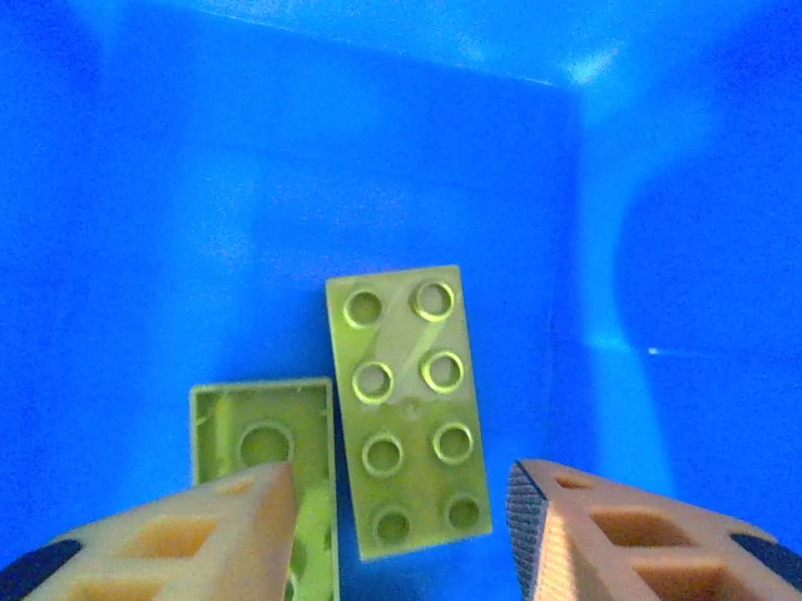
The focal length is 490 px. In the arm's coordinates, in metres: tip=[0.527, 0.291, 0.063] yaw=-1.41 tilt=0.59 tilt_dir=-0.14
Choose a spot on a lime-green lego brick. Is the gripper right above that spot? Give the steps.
Lime-green lego brick: at (248, 425)
Where the gripper would land: (387, 467)
Error right in the picture ≈ -0.031 m
Error up in the picture ≈ 0.009 m
Picture right, in the arm's axes = (cos(yaw), sin(yaw)) = (cos(-1.41), sin(-1.41)) = (0.160, -0.987)
Picture up, in the arm's axes = (-sin(yaw), cos(yaw)) = (0.987, 0.160)
Move = error right · picture right + error up · picture up = -0.031 · (0.160, -0.987) + 0.009 · (0.987, 0.160) = (0.004, 0.032) m
New position = tip + move = (0.527, 0.291) + (0.004, 0.032) = (0.531, 0.323) m
Distance to move = √(0.004² + 0.032²) = 0.032 m
Lined up (within 0.02 m)? 0.032 ≥ 0.02, so no
